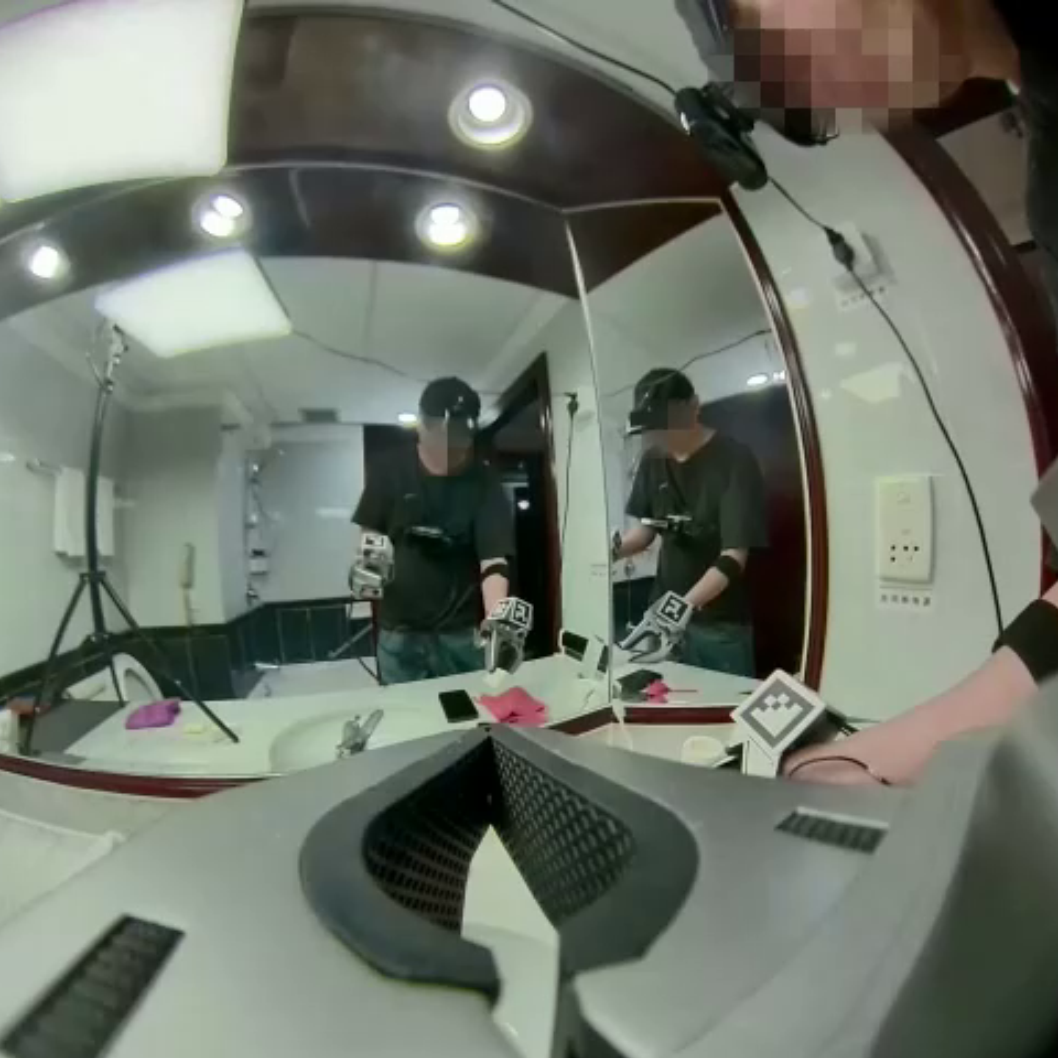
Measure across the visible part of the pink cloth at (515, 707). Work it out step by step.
Real size ≈ 15.9 cm
Opposite edges: (483, 707), (545, 707)
Size in pixels = 545 - 483 = 62 px
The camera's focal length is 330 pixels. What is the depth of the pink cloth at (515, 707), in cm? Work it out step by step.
Distance = focal length * real size / size in pixels = 330 * 15.9 / 62 = 84.6 cm
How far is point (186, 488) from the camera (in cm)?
138.0
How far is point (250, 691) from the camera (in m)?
1.708
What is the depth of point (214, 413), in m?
1.432
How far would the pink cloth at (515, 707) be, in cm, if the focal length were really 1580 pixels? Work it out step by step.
Distance = focal length * real size / size in pixels = 1580 * 15.9 / 62 = 405.2 cm
